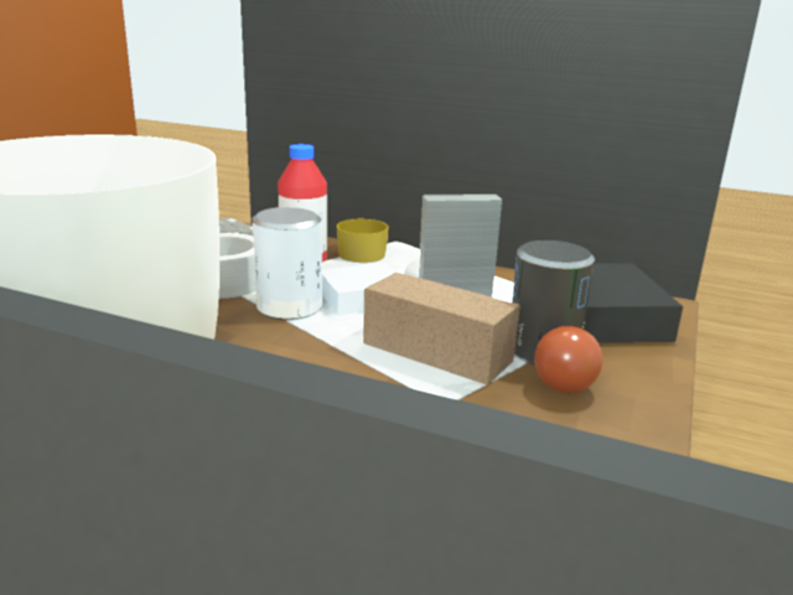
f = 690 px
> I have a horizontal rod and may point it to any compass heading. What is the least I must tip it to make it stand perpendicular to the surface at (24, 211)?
0°
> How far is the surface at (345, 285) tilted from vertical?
88°
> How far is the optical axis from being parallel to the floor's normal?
67°
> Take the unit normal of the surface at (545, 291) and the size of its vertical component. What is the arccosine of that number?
90°
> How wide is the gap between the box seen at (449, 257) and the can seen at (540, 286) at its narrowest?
3 inches
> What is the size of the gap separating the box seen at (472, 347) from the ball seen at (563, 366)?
1 inch
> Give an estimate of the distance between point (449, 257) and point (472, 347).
6 inches
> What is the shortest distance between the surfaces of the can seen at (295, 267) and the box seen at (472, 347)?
3 inches
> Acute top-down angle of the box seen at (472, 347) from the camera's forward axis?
58°
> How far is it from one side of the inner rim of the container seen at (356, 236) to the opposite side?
3 inches
